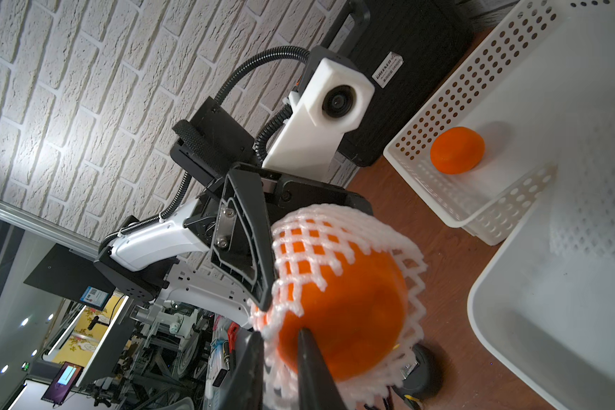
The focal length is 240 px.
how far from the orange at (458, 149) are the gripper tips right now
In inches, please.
Approximately 17.0 inches.

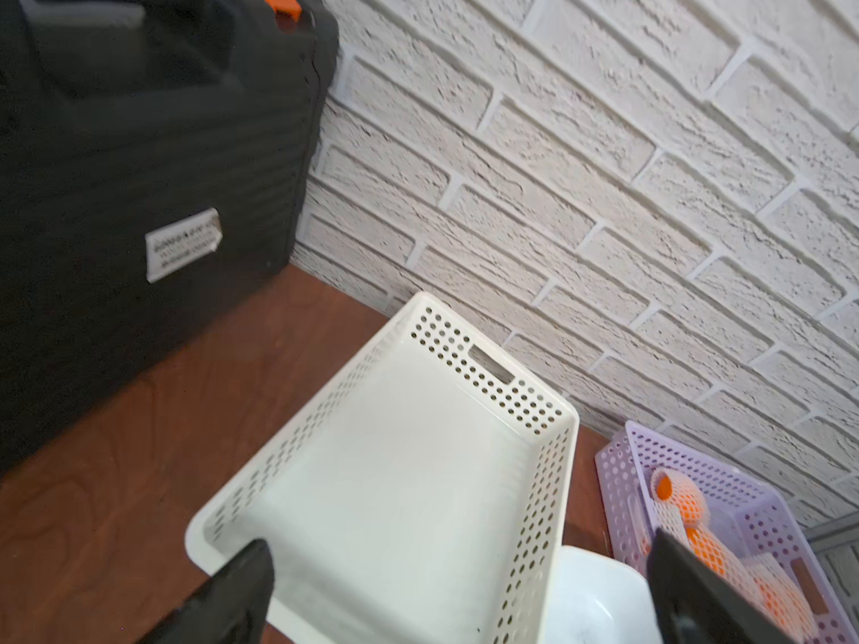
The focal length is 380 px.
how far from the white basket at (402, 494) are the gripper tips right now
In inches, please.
Approximately 13.0 inches.

